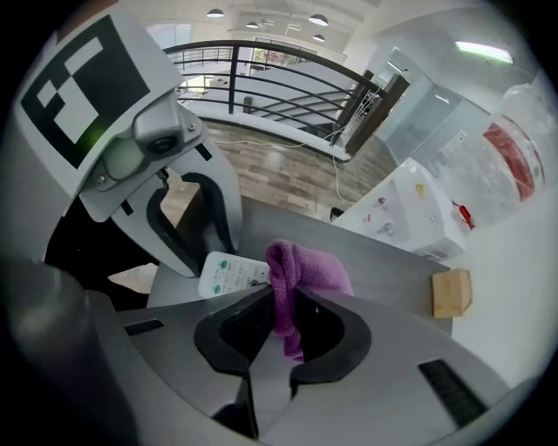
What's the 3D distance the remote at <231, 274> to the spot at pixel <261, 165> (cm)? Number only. 135.5
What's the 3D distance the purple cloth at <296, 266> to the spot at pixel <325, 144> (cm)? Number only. 189.5
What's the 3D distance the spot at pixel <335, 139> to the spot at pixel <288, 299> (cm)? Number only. 189.4
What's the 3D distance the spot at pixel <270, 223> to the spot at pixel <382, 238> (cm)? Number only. 40.7
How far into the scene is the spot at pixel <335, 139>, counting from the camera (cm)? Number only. 148.3
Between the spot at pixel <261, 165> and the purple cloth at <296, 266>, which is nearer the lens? purple cloth at <296, 266>
